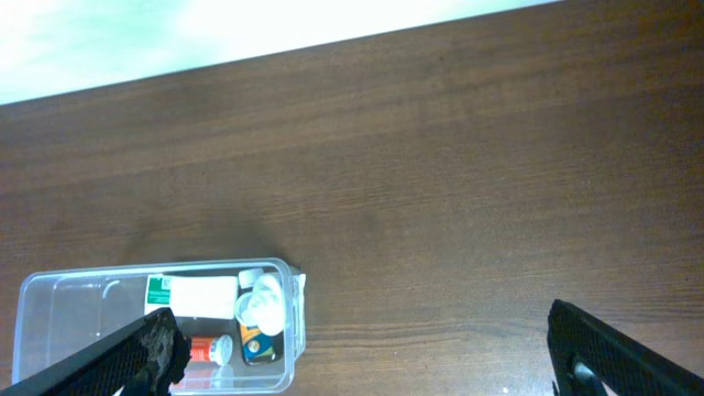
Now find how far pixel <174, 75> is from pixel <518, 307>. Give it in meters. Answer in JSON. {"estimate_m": 0.585}
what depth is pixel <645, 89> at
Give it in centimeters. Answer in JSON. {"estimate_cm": 45.1}
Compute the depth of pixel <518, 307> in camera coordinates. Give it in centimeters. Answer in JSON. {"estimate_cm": 42.4}
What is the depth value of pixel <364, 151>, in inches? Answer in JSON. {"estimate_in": 19.1}
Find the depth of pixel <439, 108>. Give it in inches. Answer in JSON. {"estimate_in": 19.0}
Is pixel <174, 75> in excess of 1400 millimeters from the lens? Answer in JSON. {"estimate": false}
